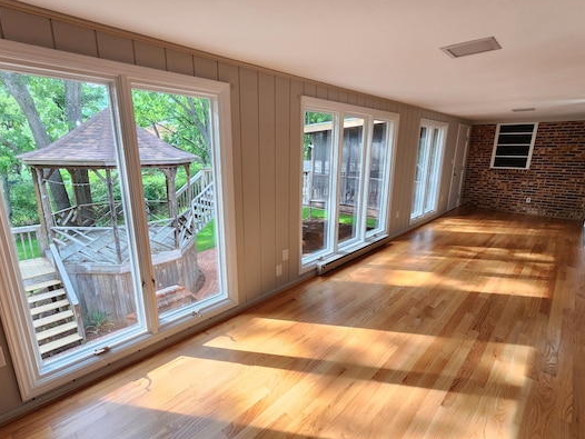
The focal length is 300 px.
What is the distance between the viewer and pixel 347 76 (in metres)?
2.83

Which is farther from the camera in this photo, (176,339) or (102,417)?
(176,339)

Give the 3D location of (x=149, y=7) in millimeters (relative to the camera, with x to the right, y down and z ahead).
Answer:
(-675, -996, 1414)

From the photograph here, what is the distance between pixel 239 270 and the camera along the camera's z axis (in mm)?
2675

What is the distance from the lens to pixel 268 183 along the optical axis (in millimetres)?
2788

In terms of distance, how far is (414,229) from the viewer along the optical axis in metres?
5.69

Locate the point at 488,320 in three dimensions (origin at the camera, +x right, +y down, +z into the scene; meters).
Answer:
(1.70, 0.89, 2.64)

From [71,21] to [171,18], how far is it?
0.51 metres

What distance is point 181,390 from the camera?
1.80m

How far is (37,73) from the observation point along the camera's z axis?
151 cm

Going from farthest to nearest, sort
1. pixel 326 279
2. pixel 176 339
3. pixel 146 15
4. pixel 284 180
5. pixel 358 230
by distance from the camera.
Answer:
pixel 358 230 → pixel 326 279 → pixel 284 180 → pixel 176 339 → pixel 146 15

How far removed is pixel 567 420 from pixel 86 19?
3330 millimetres

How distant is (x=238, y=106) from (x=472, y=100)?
354 cm

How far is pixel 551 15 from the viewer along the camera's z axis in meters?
1.50

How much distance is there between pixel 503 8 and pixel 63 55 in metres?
2.14

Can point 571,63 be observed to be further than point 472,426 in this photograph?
Yes

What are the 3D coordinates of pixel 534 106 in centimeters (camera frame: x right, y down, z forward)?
(375, -175, 485)

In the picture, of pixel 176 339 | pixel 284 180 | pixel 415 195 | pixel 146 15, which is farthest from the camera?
pixel 415 195

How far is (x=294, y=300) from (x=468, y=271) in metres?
2.29

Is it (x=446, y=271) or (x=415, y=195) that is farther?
(x=415, y=195)

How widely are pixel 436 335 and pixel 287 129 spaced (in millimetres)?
2198

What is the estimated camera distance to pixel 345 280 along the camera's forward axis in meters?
3.45

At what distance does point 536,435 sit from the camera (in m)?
1.55
